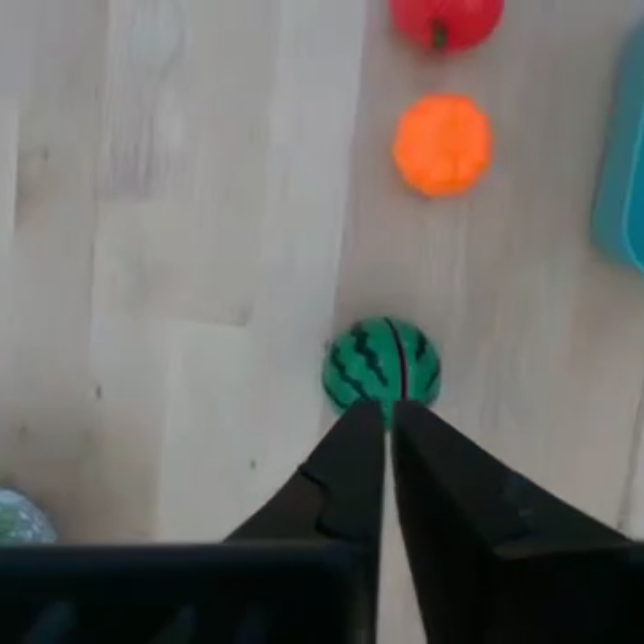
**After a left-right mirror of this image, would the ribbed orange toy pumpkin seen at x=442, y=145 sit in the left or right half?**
left

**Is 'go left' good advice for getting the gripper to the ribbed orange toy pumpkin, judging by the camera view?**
no

